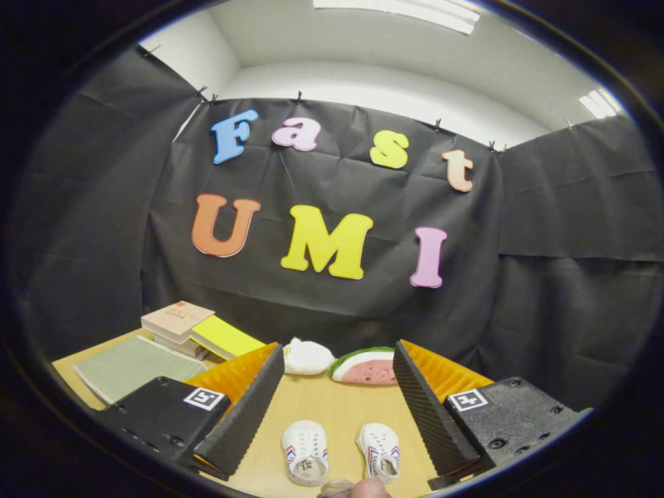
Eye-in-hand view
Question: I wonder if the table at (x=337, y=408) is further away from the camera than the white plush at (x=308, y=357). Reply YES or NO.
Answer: NO

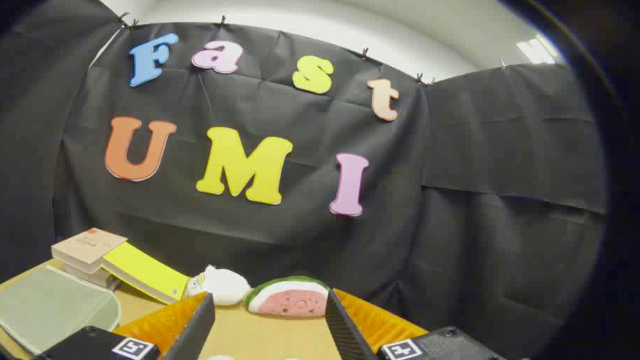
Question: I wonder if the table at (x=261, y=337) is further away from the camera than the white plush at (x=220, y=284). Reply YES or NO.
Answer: NO

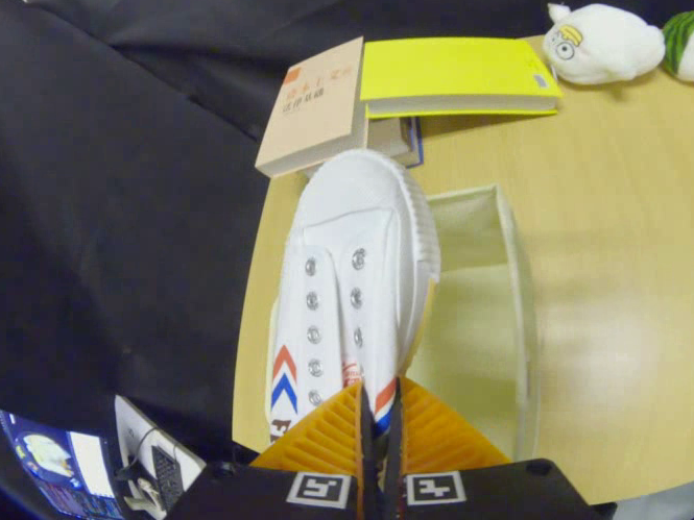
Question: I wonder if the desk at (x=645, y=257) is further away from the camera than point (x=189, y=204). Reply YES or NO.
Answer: NO

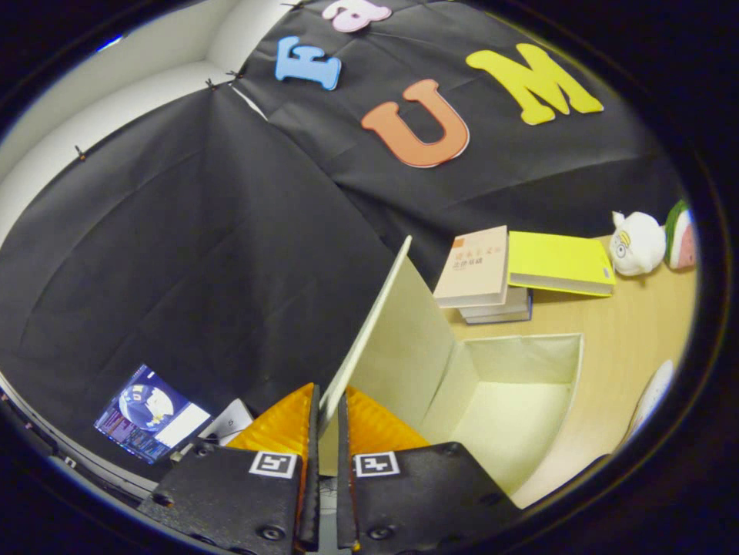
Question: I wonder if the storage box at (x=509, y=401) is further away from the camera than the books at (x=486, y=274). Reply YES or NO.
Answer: NO

